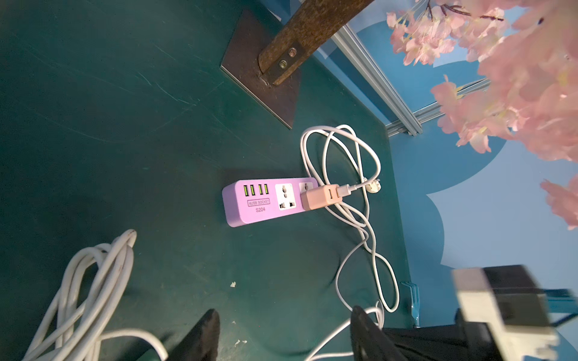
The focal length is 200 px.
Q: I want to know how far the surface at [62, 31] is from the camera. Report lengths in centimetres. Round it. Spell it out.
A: seventeen centimetres
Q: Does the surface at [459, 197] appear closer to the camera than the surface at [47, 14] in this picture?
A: no
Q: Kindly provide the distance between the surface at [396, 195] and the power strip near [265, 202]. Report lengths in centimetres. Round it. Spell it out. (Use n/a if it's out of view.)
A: fifty-eight centimetres
